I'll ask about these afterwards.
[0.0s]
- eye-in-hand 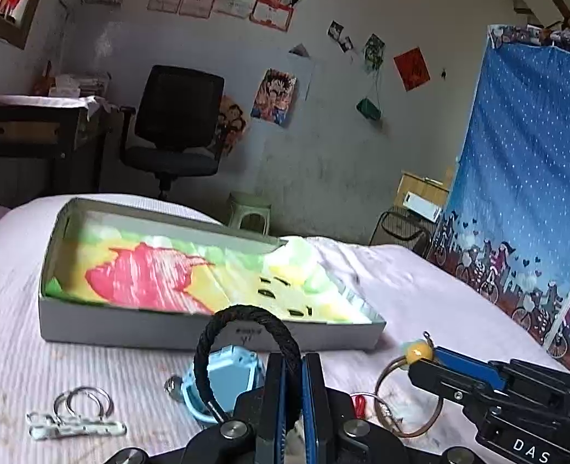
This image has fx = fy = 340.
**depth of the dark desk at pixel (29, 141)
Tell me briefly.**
Somewhere near 2.6 ft.

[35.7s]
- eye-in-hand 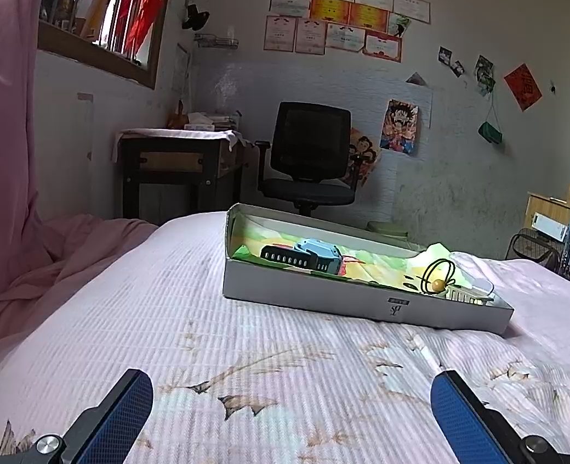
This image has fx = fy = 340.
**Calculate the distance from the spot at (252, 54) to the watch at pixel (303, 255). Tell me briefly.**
7.2 ft or so.

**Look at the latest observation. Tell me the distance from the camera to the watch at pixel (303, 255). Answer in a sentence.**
I'd estimate 1.0 ft.

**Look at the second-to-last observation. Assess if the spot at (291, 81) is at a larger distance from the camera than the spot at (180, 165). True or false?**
true

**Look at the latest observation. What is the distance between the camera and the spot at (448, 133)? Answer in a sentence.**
I'd say 7.3 ft.

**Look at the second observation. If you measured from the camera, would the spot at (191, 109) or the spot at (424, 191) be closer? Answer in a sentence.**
That would be the spot at (191, 109).

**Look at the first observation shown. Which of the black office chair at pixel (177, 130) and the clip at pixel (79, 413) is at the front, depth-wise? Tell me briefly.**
Closer: the clip

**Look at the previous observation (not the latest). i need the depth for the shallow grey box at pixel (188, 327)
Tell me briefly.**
Maybe 0.8 ft.

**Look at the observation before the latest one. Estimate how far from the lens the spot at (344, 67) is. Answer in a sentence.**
I'd estimate 7.6 ft.

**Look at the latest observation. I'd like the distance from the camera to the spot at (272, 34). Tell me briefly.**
Around 6.8 ft.

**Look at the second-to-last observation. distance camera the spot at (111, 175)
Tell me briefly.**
Around 6.4 ft.

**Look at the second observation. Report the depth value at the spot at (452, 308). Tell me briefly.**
1.1 ft or so.

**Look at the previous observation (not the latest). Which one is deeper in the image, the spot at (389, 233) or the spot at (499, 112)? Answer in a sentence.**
The spot at (389, 233) is the more distant one.

